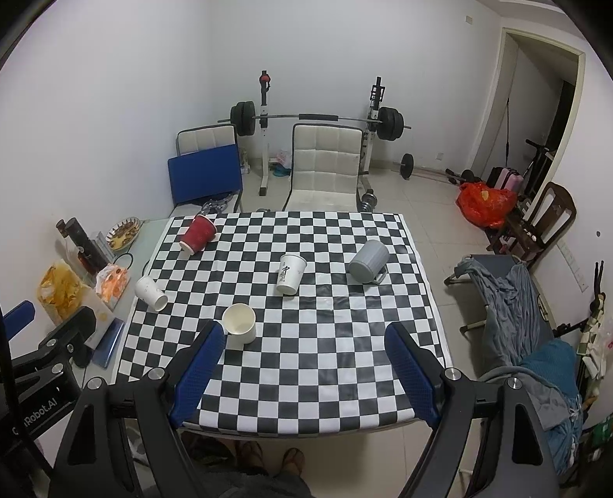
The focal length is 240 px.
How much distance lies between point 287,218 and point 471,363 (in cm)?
141.0

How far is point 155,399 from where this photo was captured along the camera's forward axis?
2.36 inches

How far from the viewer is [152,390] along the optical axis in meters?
0.063

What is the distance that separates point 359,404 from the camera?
0.443m

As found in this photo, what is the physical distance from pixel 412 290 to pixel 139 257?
3.003 ft

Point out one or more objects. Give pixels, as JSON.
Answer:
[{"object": "clothes-draped cot", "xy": [519, 299]}]

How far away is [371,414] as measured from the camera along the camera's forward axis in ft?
1.395

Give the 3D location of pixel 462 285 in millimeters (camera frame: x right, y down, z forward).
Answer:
(1187, 263, 1537)

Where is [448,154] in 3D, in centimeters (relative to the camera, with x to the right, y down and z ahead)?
(175.8, -120.0, 244.4)

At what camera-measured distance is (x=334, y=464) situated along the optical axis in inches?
31.28

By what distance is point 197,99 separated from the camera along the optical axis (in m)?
1.479

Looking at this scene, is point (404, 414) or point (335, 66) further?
point (335, 66)

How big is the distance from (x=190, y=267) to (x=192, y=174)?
0.882 meters

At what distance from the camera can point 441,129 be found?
221.4 centimetres

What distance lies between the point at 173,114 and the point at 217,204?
689 millimetres

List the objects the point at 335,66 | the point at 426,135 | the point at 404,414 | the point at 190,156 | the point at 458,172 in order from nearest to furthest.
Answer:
the point at 404,414 → the point at 190,156 → the point at 335,66 → the point at 426,135 → the point at 458,172

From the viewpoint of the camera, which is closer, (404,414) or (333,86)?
(404,414)

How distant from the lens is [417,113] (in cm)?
210.0
